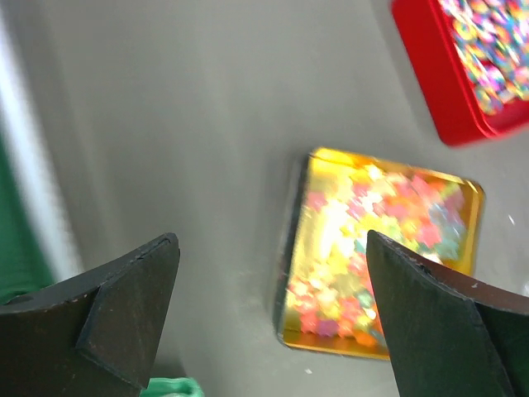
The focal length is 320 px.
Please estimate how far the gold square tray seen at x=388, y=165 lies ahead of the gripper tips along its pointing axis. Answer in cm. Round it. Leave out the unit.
15
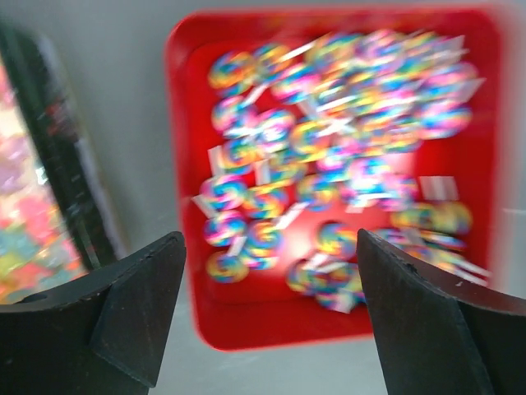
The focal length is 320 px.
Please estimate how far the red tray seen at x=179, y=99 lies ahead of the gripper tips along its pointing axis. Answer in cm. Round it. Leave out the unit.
9
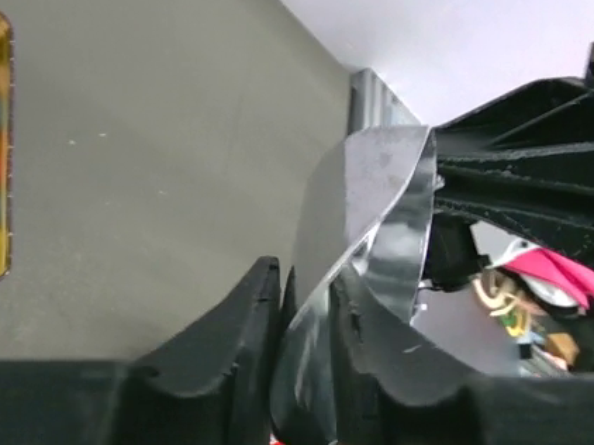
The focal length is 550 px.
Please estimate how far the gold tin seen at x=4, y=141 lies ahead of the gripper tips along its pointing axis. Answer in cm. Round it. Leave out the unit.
15
